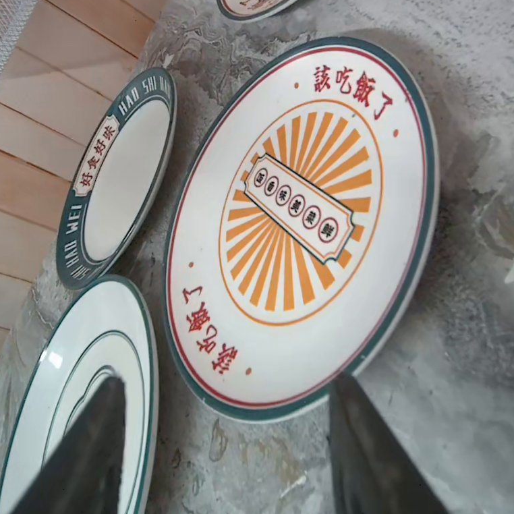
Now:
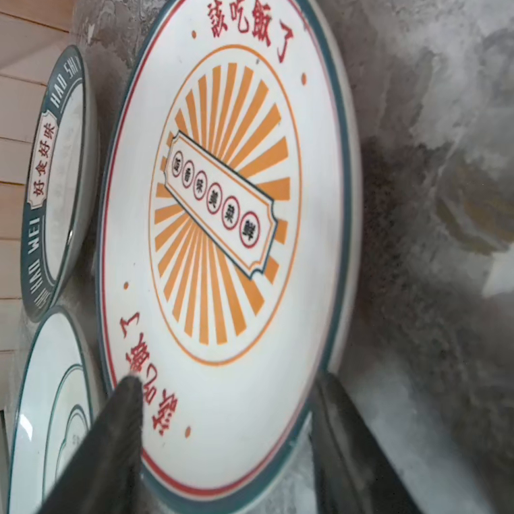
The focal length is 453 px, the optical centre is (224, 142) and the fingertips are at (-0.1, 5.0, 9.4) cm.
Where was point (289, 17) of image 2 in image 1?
[391, 91]
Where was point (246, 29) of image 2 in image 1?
[348, 91]
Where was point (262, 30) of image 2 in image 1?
[362, 95]
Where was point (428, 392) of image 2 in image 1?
[458, 341]
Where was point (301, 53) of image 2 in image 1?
[397, 116]
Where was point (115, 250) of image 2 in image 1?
[184, 237]
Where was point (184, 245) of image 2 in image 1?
[259, 238]
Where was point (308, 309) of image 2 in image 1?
[376, 287]
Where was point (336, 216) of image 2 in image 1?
[412, 227]
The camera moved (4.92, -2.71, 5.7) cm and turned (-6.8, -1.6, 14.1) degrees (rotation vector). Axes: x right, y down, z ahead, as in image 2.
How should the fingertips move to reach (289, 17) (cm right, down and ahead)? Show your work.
Match in image 1: (391, 91)
Lens distortion: small
Without the rotation = (391, 91) rotated by (6.8, 1.6, -14.1) degrees = (385, -7)
Parallax in x = 385 - 289 = 96 px
Pixels from centre = 385 - 224 = 161 px
Depth = (focal length * move right - pixels from centre * move ahead) / parallax = (453 * 4.92 - 161 * 5.7) / 96 = (2228.76 - 917.7) / 96 = 1311.06 / 96 = 13.7 cm
Right of the camera: about 1.9 cm
Down from the camera: about -3.5 cm
From the fingertips = (right, down, depth) - fingertips = (1.9, -3.5, 13.7) - (-0.1, 5.0, 9.4) = (2.0, -8.5, 4.3) cm
Between the fingers? no
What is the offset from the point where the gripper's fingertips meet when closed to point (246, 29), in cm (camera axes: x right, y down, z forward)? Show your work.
Match in image 1: (348, 91)
Lens distortion: small
Without the rotation = (348, 91) rotated by (6.8, 1.6, -14.1) degrees = (341, 4)
Parallax in x = 341 - 246 = 95 px
Pixels from centre = 341 - 224 = 117 px
Depth = (focal length * move right - pixels from centre * move ahead) / parallax = (453 * 4.92 - 117 * 5.7) / 95 = (2228.76 - 666.9) / 95 = 1561.86 / 95 = 16.4 cm
Right of the camera: about 0.8 cm
Down from the camera: about -3.8 cm
From the fingertips = (right, down, depth) - fingertips = (0.8, -3.8, 16.4) - (-0.1, 5.0, 9.4) = (0.9, -8.8, 7.0) cm
Between the fingers? no
